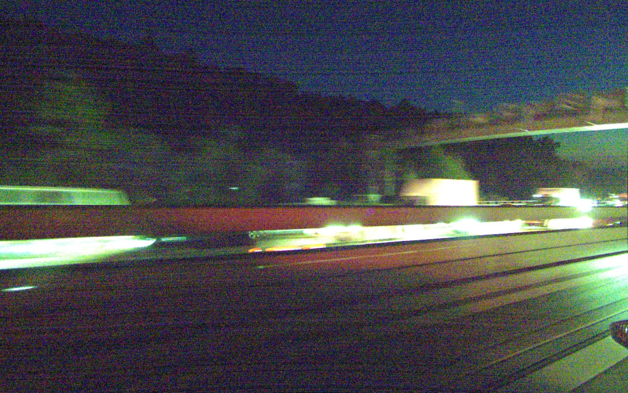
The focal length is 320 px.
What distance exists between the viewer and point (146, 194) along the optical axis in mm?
25002

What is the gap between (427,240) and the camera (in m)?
2.94

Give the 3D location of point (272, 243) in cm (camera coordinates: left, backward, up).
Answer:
(43, -316, -42)

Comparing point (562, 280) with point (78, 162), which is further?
point (78, 162)

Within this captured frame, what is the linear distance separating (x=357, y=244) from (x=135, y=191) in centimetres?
2774

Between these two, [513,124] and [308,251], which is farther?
[513,124]

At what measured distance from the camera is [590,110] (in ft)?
62.3

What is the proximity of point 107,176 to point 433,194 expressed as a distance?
22.6m

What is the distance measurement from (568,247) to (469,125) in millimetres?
22279

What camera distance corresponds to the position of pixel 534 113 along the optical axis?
66.1ft

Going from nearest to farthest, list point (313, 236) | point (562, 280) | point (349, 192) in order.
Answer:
point (313, 236), point (562, 280), point (349, 192)

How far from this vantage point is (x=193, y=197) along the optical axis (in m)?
25.6

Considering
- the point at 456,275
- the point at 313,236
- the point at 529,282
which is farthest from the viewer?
the point at 529,282

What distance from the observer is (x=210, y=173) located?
26138 millimetres

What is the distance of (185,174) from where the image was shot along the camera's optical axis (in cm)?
2479

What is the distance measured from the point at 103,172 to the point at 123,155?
1.99 m

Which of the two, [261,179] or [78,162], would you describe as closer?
[78,162]

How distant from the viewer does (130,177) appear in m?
27.5

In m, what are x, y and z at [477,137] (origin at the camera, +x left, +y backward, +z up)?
(-11.99, -23.93, 4.42)

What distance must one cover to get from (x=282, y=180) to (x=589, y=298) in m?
30.3

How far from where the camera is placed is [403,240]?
2.78 m

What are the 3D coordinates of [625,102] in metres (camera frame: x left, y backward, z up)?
(-16.75, -17.45, 5.01)

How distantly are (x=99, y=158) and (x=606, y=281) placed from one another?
88.9 ft
